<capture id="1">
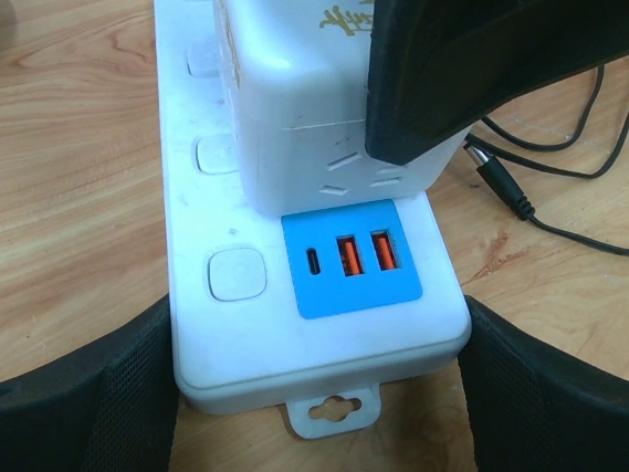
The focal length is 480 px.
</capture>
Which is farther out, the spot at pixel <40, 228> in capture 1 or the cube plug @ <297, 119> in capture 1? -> spot at pixel <40, 228> in capture 1
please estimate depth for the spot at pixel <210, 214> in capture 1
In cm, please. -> 13.7
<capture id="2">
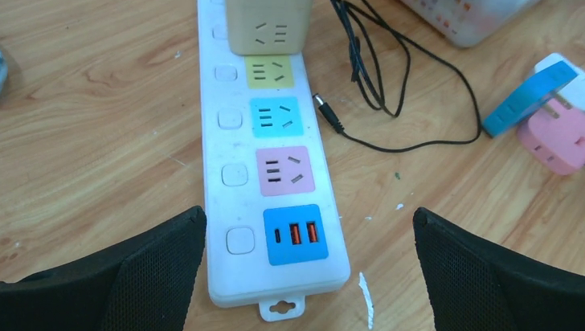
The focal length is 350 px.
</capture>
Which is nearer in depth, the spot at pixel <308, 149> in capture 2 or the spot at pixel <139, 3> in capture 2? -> spot at pixel <308, 149> in capture 2
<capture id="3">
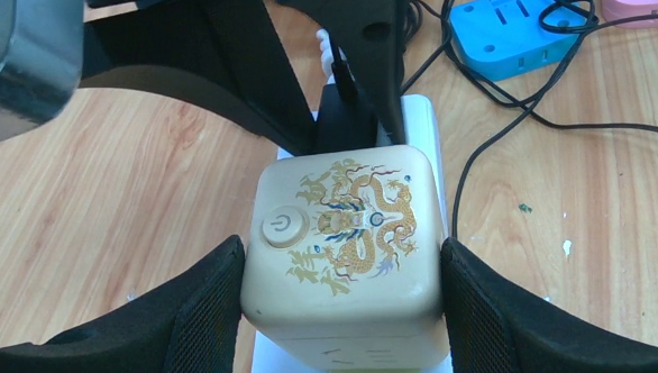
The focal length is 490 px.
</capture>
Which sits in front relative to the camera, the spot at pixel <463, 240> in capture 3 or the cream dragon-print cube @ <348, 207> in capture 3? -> cream dragon-print cube @ <348, 207> in capture 3
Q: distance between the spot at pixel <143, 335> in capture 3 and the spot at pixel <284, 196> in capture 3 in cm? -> 8.0
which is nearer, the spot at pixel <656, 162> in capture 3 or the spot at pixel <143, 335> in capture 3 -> spot at pixel <143, 335> in capture 3
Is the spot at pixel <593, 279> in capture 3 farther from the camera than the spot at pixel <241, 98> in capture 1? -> Yes.
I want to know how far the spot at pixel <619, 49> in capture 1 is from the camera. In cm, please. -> 7.5
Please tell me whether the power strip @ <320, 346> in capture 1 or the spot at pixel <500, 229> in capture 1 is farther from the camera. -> spot at pixel <500, 229> in capture 1
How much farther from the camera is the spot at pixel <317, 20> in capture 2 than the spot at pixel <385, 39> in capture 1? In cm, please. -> 27.0
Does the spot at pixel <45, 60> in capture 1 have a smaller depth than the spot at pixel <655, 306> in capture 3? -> No.
